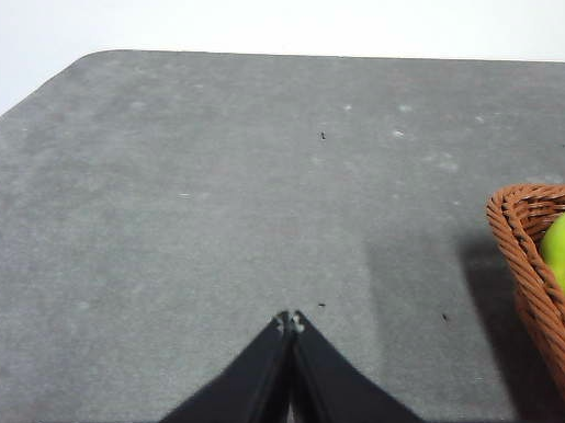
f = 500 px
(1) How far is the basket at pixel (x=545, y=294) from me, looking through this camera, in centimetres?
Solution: approximately 21.5 cm
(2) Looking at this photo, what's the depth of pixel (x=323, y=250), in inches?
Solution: approximately 13.6 in
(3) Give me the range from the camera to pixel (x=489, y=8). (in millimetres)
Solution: approximately 692 mm
